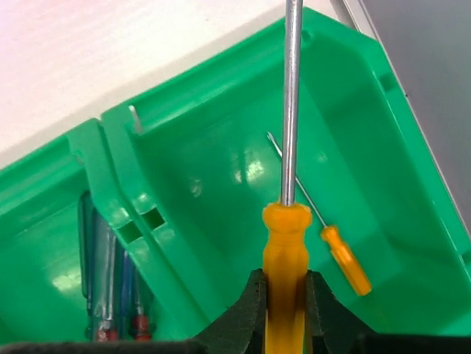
For alignment with the gripper, which side of the frame should the green tray located at 120,184 be shifted toward?
right
With the green tray located at 120,184 as the fixed target, is the small orange screwdriver located at 346,261 moved down or up in the image?
up
Which lateral direction should the end effector move to line up with the small orange screwdriver located at 346,261?
right
Would the fingertips undershoot the level of the small orange screwdriver located at 346,261 were the gripper moved 5 in forward along its axis? Yes or no?
no
Suppose the green tray located at 120,184 doesn't move. Would the small orange screwdriver located at 346,261 have to travel farther from the camera or closer to the camera to reach it?
closer
